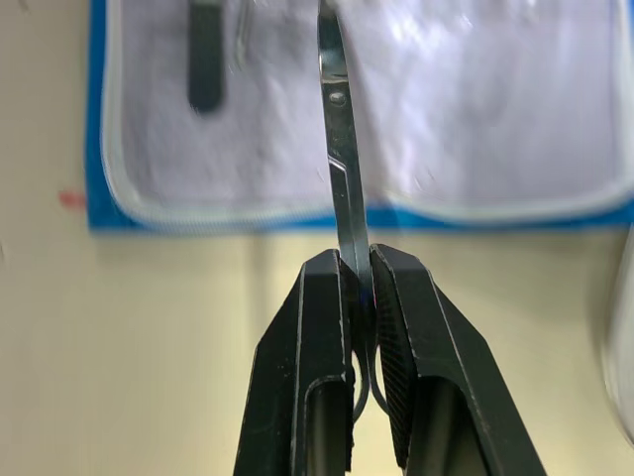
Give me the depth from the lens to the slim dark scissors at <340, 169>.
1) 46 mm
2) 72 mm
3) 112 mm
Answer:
3) 112 mm
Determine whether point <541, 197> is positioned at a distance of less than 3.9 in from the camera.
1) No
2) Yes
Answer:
1) No
